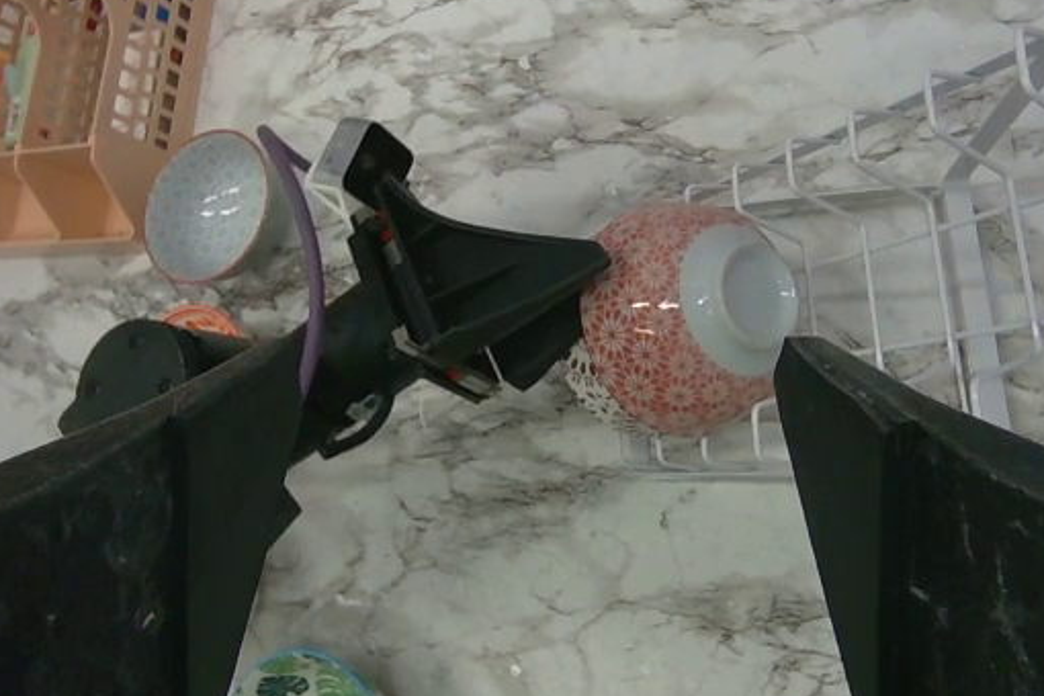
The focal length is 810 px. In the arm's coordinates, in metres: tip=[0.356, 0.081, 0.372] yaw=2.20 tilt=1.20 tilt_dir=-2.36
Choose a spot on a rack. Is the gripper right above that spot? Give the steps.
Rack: at (995, 236)
Going straight down, the gripper lands at: (771, 443)
Gap right in the image ≈ 0.135 m
Gap up in the image ≈ 0.111 m
Image right, in the arm's axes = (cos(yaw), sin(yaw)) = (cos(2.20), sin(2.20)) = (-0.589, 0.808)
Image up, in the arm's axes = (-sin(yaw), cos(yaw)) = (-0.808, -0.589)
Move = gap right × image right + gap up × image up = 0.135 × (-0.589, 0.808) + 0.111 × (-0.808, -0.589) = (-0.169, 0.044) m
Goal = tip + move = (0.356, 0.081) + (-0.169, 0.044) = (0.187, 0.125) m
Distance to move = √((-0.169)² + 0.044²) = 0.175 m
Lined up (within 0.02 m)? 0.175 ≥ 0.02, so no
